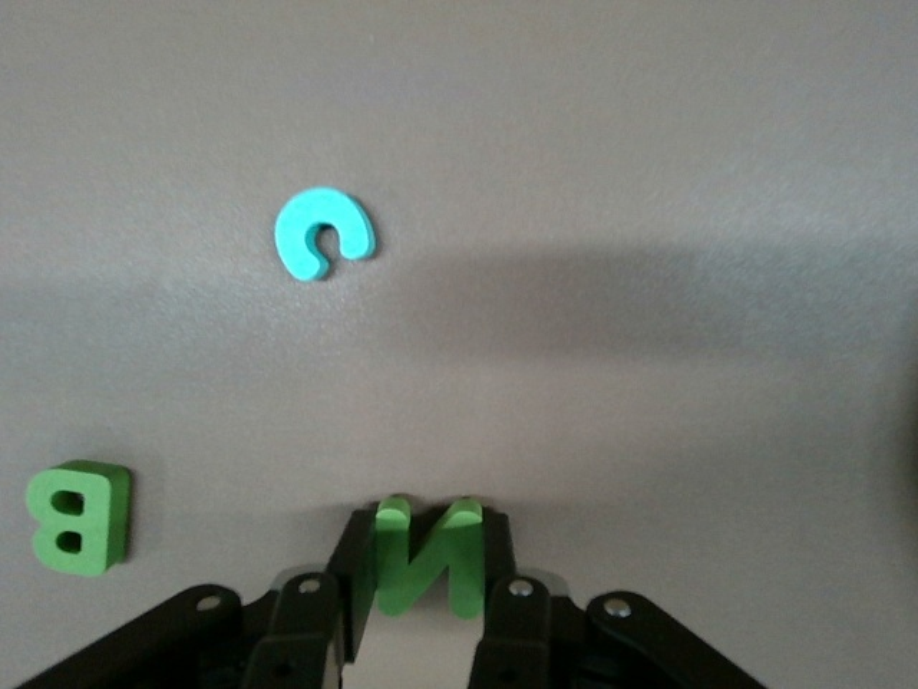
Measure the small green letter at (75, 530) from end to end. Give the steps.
Real span ≈ 3.3 cm
Endpoints: (73, 574), (80, 460)
Span in the image = √((80 - 73)² + (574 - 460)²) = 114 px
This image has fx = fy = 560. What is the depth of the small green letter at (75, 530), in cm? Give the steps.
Depth = focal length · real span / span in the image = 560 · 3.3 / 114 = 16.2 cm
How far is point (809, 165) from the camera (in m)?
0.147
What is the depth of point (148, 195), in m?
0.153
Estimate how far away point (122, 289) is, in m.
0.156
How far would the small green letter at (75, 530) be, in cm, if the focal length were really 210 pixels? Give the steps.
Depth = focal length · real span / span in the image = 210 · 3.3 / 114 = 6.1 cm
